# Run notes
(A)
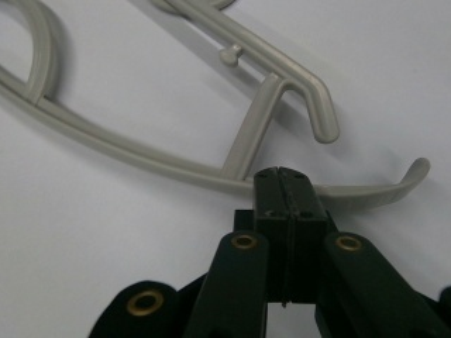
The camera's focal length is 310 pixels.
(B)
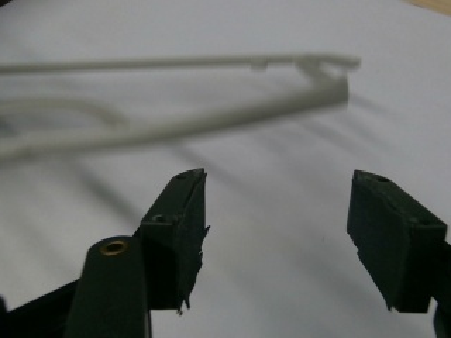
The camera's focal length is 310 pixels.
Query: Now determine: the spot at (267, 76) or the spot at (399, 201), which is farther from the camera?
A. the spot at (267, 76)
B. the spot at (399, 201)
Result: A
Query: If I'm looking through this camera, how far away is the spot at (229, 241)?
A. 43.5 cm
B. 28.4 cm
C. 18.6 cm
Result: C
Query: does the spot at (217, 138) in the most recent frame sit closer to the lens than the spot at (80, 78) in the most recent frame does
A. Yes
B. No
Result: A
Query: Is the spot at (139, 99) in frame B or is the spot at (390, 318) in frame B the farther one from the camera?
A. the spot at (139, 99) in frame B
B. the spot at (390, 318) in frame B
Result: A
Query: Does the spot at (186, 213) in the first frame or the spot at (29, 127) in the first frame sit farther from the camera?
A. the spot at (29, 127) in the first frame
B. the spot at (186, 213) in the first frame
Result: A
